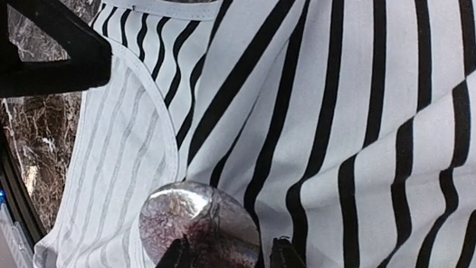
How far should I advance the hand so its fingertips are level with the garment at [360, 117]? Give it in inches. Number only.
1.4
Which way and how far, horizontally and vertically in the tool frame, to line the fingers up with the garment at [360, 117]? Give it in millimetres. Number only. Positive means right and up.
[49, 31]
